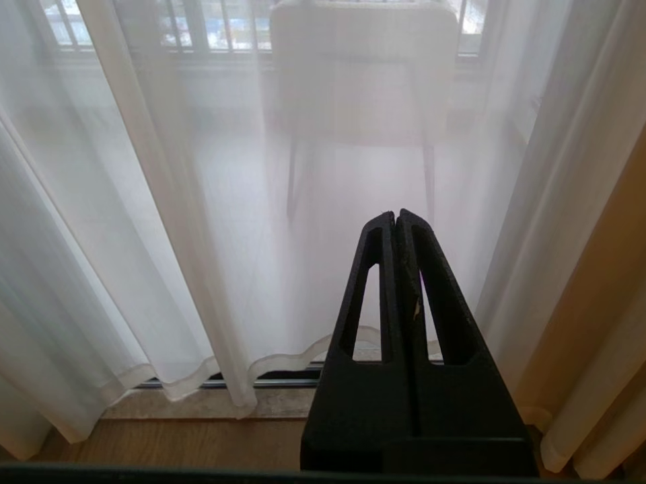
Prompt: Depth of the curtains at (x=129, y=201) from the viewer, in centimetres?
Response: 76.8 cm

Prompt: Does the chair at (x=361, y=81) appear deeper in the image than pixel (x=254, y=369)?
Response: No

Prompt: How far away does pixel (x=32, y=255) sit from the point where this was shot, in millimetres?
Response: 818 mm

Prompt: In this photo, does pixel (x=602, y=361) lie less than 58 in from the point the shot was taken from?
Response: Yes

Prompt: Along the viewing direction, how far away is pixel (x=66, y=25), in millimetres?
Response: 552 mm

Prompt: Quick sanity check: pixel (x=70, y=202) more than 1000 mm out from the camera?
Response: No

